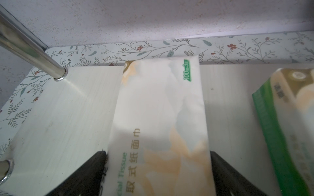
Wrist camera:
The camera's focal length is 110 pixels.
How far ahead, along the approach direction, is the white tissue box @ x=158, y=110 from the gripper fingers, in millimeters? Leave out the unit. 24
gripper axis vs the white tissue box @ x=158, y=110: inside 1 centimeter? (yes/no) No.
